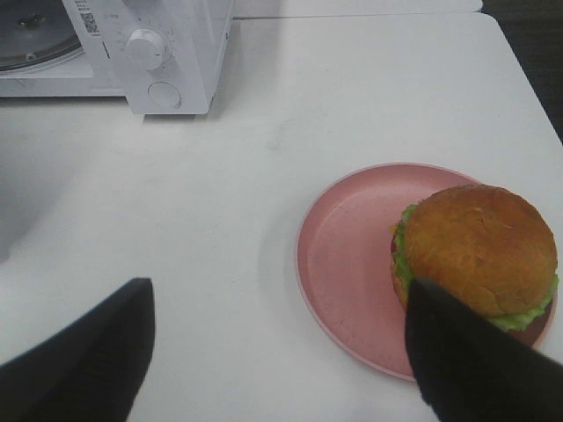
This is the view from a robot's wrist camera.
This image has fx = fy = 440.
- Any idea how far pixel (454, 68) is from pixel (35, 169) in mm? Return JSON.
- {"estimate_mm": 535}
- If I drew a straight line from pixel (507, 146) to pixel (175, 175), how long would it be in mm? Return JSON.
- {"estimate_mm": 368}
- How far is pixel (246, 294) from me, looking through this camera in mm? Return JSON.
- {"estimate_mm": 386}
